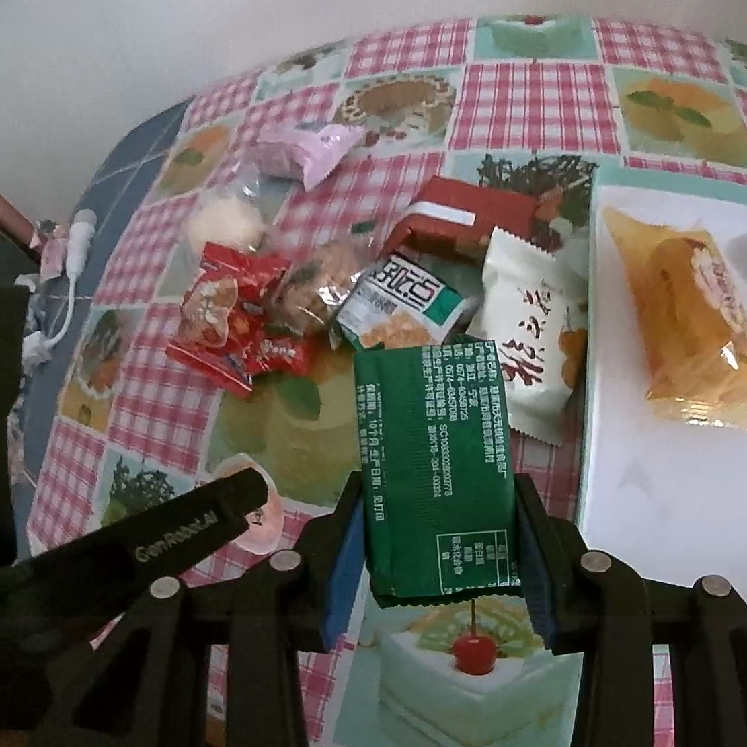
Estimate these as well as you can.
1. Raising the minimum range of a depth filter until one of the orange cake pack or the pink packet @ (307, 152) is dropped, which goes first?
the orange cake pack
2. Cropping slivers off the image's lower edge, which object is lost sooner, the dark green packet @ (435, 472) or the white pouch?
the dark green packet
3. If the orange cake pack slid sideways at a constant speed, which way, right or left, would get it out of the photo later?
left
4. To drag the white pouch toward the centre of the photo, which way should it be pulled, right or left?
left
5. Would nudging the camera rightward bring the orange cake pack closer to the middle of the view?
yes
6. With a dark bar growing down from the image's top, would the white pouch stay uncovered longer than the dark green packet @ (435, 472)?
no
